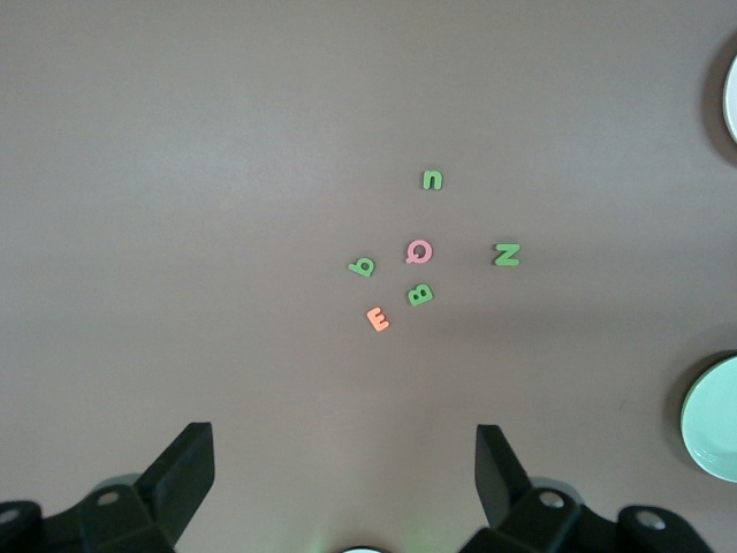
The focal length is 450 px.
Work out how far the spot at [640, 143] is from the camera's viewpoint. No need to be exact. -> Around 59 centimeters.
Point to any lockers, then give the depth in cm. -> I'd need a view that shows the lockers, and this one doesn't.
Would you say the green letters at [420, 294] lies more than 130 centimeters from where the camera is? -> no
